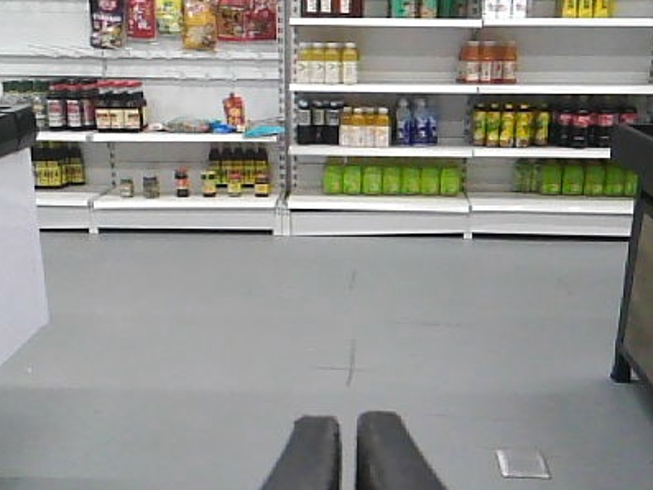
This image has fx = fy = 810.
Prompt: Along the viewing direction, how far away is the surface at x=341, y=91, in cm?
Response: 407.1

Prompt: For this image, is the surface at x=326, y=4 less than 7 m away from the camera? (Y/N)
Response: Y

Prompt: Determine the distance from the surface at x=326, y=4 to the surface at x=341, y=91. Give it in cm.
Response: 45.5

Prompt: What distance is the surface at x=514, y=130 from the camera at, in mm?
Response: 3918

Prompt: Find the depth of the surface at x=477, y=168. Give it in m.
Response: 4.148

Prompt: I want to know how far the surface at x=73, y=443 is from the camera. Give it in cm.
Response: 203.7

